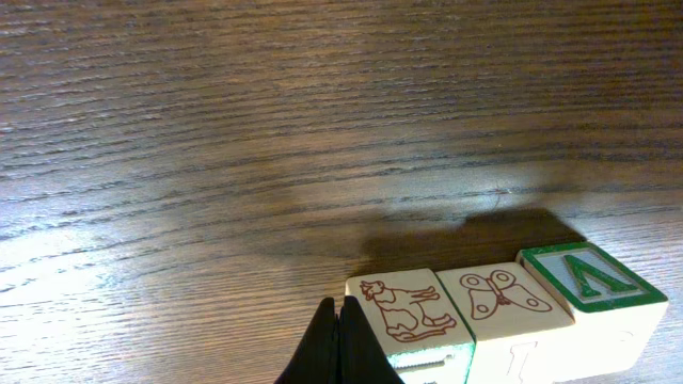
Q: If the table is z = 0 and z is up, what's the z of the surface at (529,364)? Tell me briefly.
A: It's 3.2 centimeters up.
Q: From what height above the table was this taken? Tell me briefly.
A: The camera is at 8.7 centimeters.
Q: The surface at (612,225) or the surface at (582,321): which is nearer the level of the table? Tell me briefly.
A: It's the surface at (612,225).
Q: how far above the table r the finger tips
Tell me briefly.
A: The tips are 1.9 centimeters up.
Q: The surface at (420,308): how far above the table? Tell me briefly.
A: Its height is 1.8 centimeters.
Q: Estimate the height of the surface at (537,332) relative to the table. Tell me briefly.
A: Its height is 3.1 centimeters.
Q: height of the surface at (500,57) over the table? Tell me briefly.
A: Its height is 0.0 centimeters.
